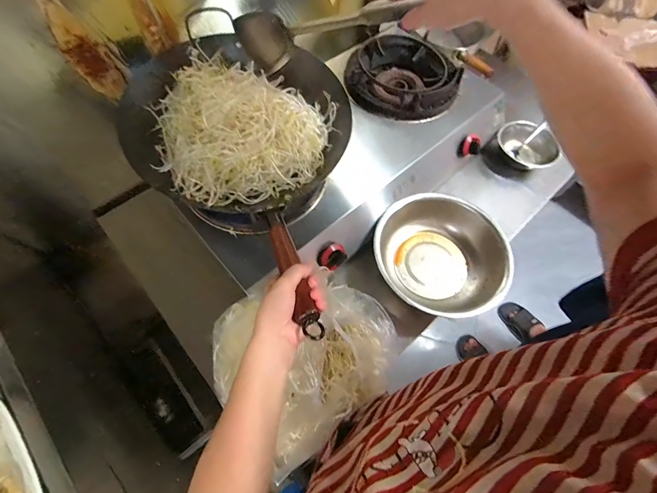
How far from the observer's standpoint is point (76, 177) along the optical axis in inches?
30.07

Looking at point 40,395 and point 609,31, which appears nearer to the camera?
point 40,395

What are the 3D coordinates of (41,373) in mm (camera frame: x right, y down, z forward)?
(-397, 176, 429)

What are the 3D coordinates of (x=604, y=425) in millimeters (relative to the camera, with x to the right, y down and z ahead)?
(158, 103, 178)

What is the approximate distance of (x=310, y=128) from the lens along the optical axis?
0.597 metres

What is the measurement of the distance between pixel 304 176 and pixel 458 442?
470 mm

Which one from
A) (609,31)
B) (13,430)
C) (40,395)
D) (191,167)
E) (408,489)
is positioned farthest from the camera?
(609,31)

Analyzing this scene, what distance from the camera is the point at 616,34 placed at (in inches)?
50.00

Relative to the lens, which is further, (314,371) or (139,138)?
(139,138)

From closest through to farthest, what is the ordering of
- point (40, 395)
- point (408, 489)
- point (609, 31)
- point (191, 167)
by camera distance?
point (408, 489) → point (40, 395) → point (191, 167) → point (609, 31)

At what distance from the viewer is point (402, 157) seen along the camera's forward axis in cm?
152.0

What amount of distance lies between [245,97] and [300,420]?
0.561m

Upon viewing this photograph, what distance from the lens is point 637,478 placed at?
15.4cm

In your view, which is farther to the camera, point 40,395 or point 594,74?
point 40,395

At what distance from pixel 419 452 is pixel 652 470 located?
0.140 meters

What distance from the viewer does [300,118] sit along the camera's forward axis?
1.939 feet

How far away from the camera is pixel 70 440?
398mm

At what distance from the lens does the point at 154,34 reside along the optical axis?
1.870 feet

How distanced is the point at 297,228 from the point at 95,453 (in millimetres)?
1190

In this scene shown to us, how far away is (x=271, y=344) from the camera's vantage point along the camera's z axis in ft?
1.134

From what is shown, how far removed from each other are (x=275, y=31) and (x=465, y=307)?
24.65 inches

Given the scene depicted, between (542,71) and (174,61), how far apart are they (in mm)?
639

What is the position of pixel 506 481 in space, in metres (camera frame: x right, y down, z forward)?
(0.108, 0.142, 0.187)
